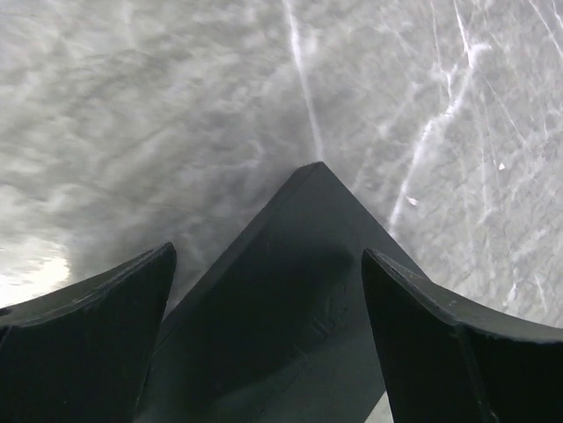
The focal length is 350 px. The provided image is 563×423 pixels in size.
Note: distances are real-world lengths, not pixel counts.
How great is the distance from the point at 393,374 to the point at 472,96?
0.187 metres

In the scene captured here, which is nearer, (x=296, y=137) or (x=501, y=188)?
(x=296, y=137)

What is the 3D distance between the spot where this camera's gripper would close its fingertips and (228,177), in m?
0.042

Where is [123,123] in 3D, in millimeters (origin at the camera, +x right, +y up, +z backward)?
(-68, 39, -147)

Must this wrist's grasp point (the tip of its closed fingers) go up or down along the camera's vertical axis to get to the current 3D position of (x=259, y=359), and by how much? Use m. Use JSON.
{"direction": "down", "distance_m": 0.042}

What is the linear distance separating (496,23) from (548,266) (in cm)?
16.9

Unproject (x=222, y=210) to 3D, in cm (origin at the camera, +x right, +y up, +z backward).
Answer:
(-2.7, 0.2, -16.2)

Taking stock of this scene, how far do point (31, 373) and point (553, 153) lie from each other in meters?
0.309

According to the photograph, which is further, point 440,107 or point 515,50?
point 515,50

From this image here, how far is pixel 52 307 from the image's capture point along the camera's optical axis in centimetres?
8.1

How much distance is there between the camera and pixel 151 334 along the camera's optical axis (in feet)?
0.412

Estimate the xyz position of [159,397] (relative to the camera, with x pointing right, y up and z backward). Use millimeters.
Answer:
(-46, -70, -129)

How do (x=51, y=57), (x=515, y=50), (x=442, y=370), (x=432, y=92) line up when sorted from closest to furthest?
(x=442, y=370), (x=51, y=57), (x=432, y=92), (x=515, y=50)

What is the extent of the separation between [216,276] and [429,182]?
0.451 feet

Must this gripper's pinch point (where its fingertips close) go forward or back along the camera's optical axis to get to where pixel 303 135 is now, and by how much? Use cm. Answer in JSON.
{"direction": "forward", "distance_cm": 2.7}

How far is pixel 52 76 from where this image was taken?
13.8 centimetres

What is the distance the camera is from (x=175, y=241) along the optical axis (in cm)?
15.5

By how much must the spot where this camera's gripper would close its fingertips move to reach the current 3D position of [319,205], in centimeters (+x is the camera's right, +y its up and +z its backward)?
(2.3, 2.1, -0.3)

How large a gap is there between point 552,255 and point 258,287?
0.225m

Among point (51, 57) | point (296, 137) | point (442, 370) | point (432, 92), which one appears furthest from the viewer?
point (432, 92)

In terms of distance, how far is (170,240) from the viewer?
0.154 metres

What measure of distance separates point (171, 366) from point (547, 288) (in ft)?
0.833

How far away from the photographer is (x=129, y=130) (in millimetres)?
148

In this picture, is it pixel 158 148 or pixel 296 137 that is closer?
pixel 158 148

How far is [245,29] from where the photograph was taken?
16.6 centimetres

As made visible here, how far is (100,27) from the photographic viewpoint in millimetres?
144

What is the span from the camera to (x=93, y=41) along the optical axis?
5.65 inches
